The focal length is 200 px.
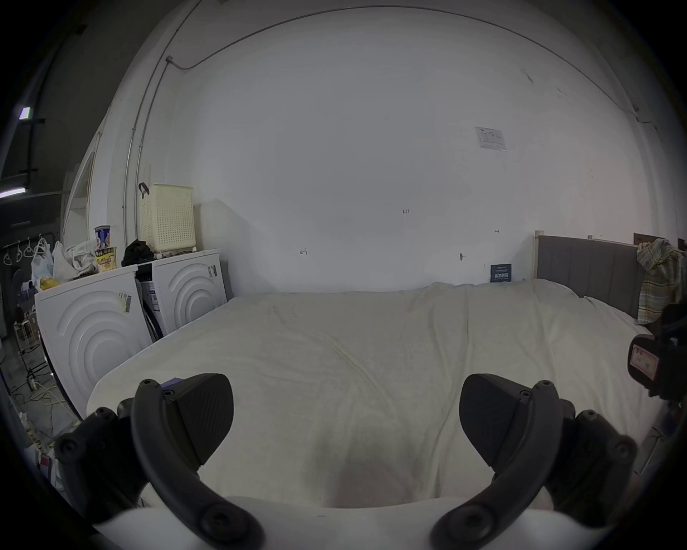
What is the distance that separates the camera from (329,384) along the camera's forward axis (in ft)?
1.391

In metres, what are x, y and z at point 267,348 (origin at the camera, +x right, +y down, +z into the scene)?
(-0.239, 0.228, 0.581)

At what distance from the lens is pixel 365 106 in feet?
3.331

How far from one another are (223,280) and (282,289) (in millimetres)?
535

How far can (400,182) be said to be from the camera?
1093 mm

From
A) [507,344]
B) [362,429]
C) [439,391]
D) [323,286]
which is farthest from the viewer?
[323,286]

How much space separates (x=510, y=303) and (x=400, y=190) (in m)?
0.849

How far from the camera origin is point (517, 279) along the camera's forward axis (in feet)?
3.500

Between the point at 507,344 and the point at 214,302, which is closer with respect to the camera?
the point at 507,344

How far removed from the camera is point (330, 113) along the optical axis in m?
1.058

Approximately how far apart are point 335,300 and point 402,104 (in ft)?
4.269

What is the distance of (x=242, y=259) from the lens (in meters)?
1.354

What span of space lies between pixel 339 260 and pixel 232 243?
2.655ft

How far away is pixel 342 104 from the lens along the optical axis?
40.63 inches

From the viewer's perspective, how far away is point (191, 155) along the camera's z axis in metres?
1.263

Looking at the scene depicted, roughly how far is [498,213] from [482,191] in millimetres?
178

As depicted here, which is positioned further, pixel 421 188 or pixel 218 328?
pixel 421 188

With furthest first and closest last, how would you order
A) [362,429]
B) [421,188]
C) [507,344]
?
[421,188] → [507,344] → [362,429]

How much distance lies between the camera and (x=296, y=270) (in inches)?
51.10

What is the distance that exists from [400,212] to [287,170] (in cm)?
76.3

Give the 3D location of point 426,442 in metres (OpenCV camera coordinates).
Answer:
(0.138, 0.279, 0.247)

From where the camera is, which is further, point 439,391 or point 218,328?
point 218,328

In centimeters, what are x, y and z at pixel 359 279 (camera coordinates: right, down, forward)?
(9.5, 2.5, 124.1)
